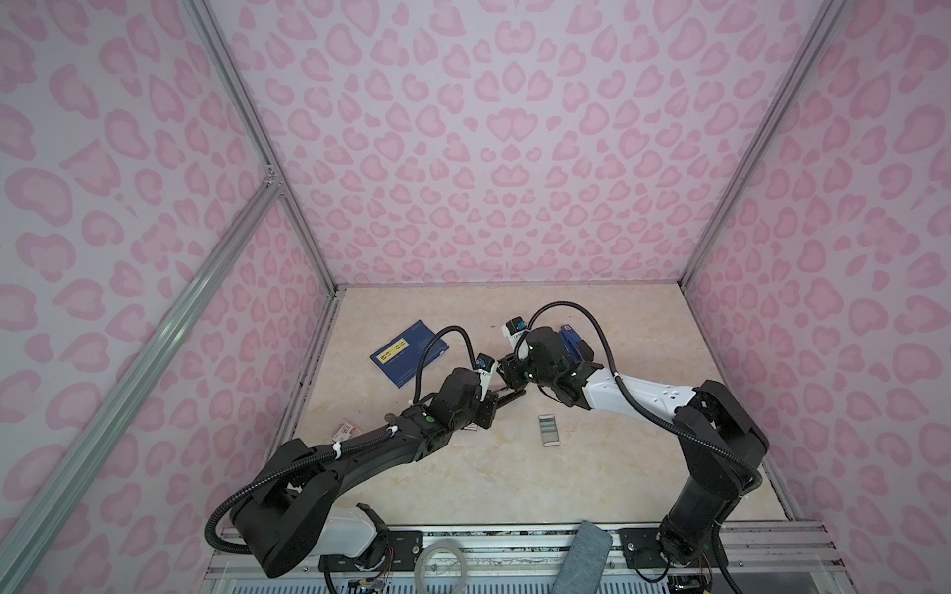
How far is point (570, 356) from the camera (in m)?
0.710
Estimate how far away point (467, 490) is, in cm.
82.7
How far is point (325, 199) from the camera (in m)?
1.019
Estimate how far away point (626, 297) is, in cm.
120.4
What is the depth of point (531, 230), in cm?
110.9
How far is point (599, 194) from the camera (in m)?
1.023
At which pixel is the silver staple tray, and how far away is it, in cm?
(548, 426), 91.5 cm
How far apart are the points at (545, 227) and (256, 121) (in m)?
0.759
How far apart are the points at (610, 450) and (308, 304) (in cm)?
95.0
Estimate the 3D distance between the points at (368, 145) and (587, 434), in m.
0.890
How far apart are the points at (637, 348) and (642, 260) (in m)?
0.312
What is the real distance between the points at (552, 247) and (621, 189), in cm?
25.5
